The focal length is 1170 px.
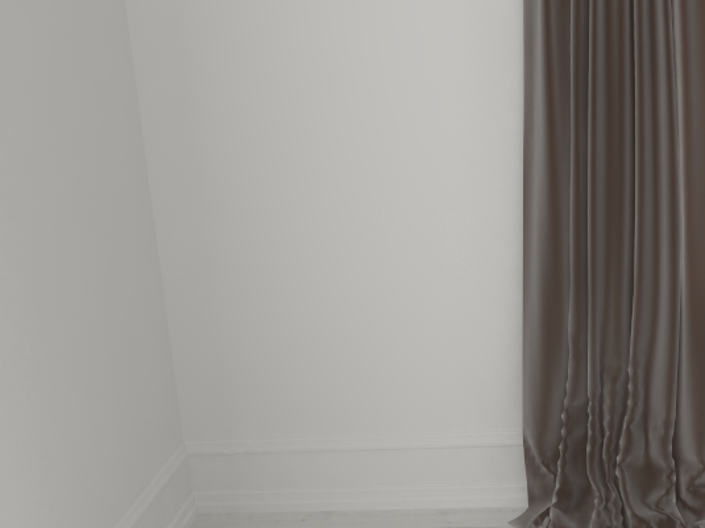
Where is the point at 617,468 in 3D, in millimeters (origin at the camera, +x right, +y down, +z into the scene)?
(667, 514, 2892)

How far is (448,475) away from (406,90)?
1035 millimetres

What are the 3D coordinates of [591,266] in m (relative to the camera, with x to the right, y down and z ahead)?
(0.58, 0.01, 2.81)

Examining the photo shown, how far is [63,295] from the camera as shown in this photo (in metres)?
2.52

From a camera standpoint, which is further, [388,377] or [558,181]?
[388,377]

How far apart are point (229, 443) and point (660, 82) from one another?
148 centimetres

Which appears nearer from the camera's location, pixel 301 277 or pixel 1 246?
pixel 1 246

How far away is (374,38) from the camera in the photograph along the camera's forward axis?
9.58 ft

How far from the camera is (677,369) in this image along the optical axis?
2.87m

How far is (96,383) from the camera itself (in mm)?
2667

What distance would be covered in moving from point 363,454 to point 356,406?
14 centimetres

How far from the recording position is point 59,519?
2431 millimetres

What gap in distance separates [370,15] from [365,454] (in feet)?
3.80

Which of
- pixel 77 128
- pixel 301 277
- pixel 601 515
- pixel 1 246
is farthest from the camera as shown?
pixel 301 277

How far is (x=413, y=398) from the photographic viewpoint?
3112 millimetres

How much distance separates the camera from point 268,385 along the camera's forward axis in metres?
3.17

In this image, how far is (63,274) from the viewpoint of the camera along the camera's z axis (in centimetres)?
253

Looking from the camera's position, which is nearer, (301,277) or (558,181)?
(558,181)

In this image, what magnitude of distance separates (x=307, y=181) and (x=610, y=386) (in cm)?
93

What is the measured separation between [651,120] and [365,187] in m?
0.73

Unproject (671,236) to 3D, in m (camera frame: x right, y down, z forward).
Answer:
(0.76, -0.07, 2.76)

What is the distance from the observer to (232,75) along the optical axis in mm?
2997

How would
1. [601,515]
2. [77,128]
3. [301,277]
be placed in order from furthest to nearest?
[301,277]
[601,515]
[77,128]
